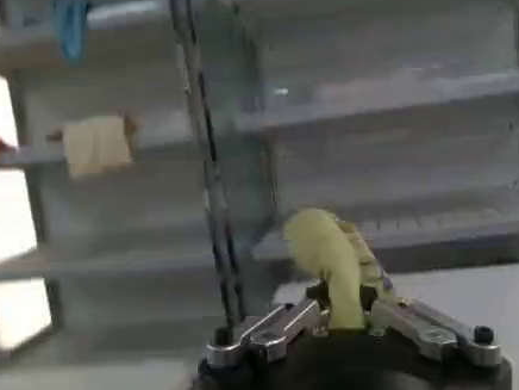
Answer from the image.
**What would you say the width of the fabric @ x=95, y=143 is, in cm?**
18.5 centimetres

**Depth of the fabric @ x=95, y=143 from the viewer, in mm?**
1093 millimetres

